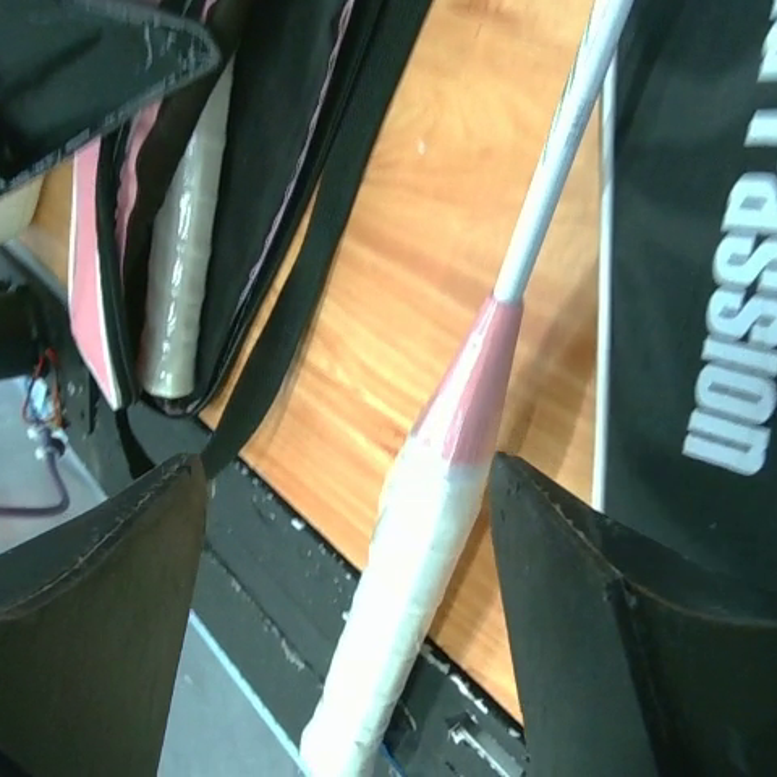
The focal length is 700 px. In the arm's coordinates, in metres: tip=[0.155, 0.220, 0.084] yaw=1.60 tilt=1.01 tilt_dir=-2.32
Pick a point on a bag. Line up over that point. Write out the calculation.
Bag: at (319, 49)
Where the gripper would land: (463, 425)
Error right in the picture ≈ -0.087 m
Error up in the picture ≈ 0.108 m
Picture right, in the arm's axes = (cos(yaw), sin(yaw)) = (cos(1.60), sin(1.60)) = (-0.029, 1.000)
Picture up, in the arm's axes = (-sin(yaw), cos(yaw)) = (-1.000, -0.029)
Move = error right × picture right + error up × picture up = -0.087 × (-0.029, 1.000) + 0.108 × (-1.000, -0.029) = (-0.105, -0.090) m
Target = tip + move = (0.155, 0.220) + (-0.105, -0.090) = (0.050, 0.130) m
Distance to move = √((-0.105)² + (-0.090)²) = 0.138 m
Lined up to begin with (within 0.02 m)? 0.138 ≥ 0.02, so no
